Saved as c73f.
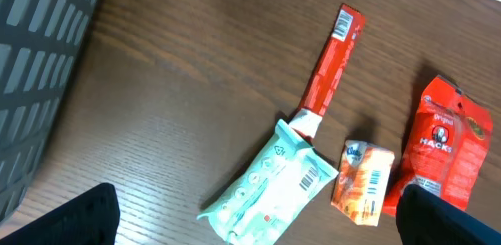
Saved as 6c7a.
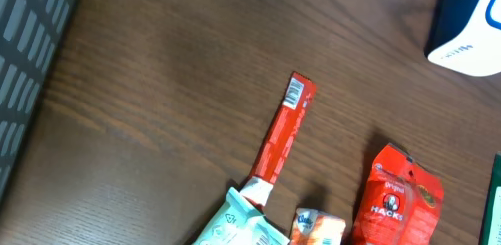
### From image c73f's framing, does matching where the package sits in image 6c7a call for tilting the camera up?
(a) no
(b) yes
b

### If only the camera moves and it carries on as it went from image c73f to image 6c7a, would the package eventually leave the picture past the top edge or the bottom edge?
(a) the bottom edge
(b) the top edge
a

